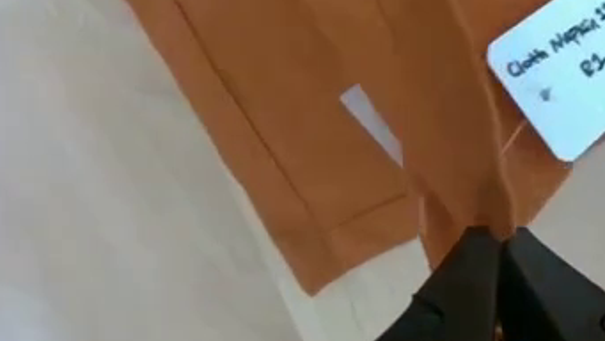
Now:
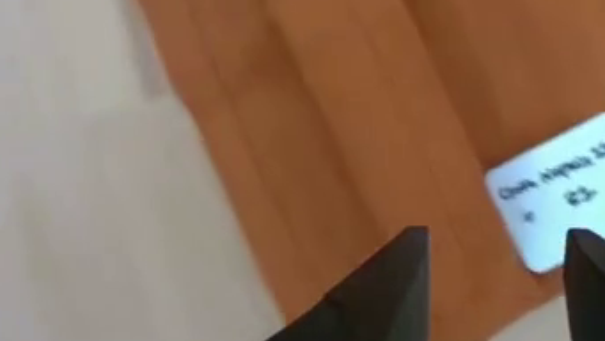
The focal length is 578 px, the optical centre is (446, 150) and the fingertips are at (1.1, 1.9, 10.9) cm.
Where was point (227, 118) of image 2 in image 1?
out of view
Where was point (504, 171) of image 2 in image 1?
[509, 42]
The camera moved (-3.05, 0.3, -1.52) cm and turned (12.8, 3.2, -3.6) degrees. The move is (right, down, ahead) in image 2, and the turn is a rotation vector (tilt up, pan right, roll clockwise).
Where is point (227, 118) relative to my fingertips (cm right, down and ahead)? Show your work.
Same point in image 1: out of view, so can't triangulate
Depth ≈ 18.1 cm
Right of the camera = (x − centre x) × depth / focal length = (227 − 446) × 18.1 / 578 = -6.9 cm
Down from the camera = (y − centre y) × depth / focal length = (118 − 150) × 18.1 / 578 = -1.0 cm
From the fingertips = (right, down, depth) − fingertips = (-6.9, -1.0, 18.1) − (1.1, 1.9, 10.9) = (-8.0, -2.9, 7.2) cm
Would closing now pinch that exact spot? no
